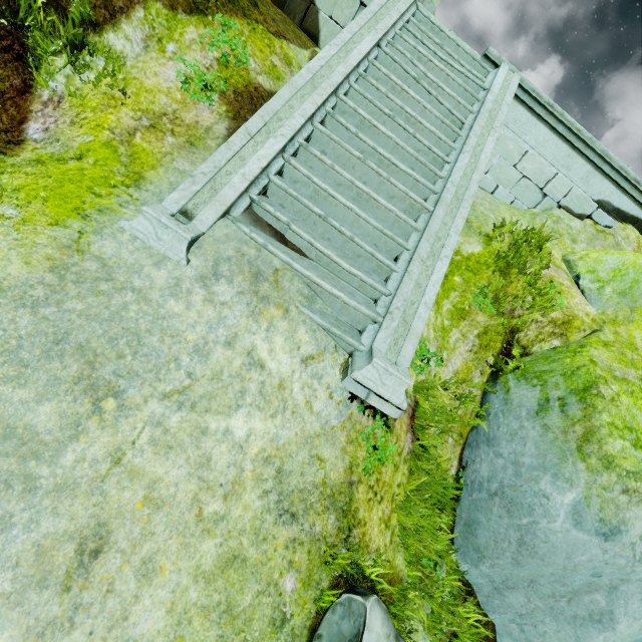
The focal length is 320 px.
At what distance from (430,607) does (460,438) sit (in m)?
2.09

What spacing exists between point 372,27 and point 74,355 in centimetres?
645

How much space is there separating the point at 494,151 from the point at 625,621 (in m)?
7.75

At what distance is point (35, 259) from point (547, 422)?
18.6 feet

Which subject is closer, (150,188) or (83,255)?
(83,255)

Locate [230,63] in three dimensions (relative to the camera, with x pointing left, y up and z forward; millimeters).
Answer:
(1142, 3238, 4039)

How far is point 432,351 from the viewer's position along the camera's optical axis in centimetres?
464

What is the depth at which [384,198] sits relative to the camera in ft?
15.1

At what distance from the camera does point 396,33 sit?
18.8ft

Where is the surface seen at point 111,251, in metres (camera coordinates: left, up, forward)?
(1.77, 0.59, 2.71)

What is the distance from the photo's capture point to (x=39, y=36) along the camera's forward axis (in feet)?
9.64

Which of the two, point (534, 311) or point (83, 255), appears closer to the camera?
point (83, 255)

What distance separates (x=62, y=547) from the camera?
6.26ft

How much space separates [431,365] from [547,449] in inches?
66.3

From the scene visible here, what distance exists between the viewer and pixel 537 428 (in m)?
4.21

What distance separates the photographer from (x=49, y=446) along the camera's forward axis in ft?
6.61

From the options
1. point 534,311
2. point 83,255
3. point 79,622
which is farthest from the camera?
point 534,311

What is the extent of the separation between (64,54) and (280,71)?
8.67ft

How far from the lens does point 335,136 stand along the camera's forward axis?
436cm

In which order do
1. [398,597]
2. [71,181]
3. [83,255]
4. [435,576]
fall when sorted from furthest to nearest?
1. [435,576]
2. [398,597]
3. [71,181]
4. [83,255]

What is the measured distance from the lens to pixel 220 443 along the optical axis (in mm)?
2572

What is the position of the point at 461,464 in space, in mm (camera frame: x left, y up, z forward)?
(-2106, -2151, 4797)

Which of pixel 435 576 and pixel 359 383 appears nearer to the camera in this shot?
pixel 359 383
